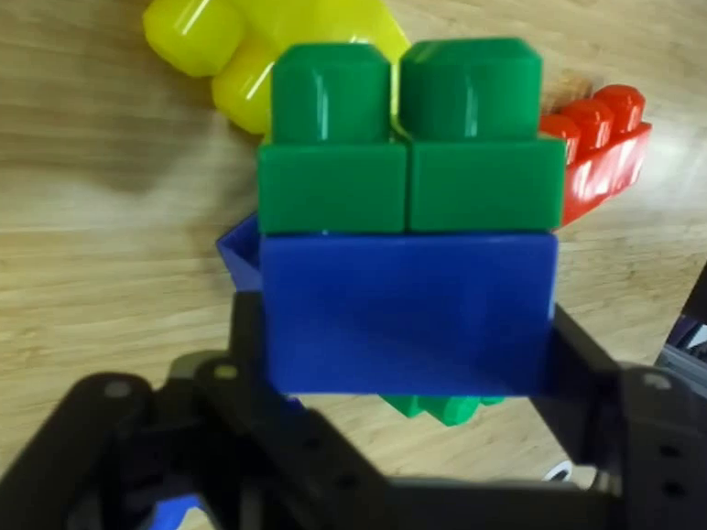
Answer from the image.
Let me check the distance from the green block located at (482, 185) to the blue block located at (408, 313). 3.2 centimeters.
Is the blue block located at (408, 313) out past 29 centimeters from the camera? Answer yes or no. No.
What's the z-distance of point (475, 349) from the camera? 15.4 centimeters.
Distance of the green block located at (482, 185) from the lens? 14.6 centimeters.
How far does point (166, 448) lie from the point of view of this shot? 11.1 centimeters.
Give me the range from the camera to point (591, 149). 36.8 centimeters.
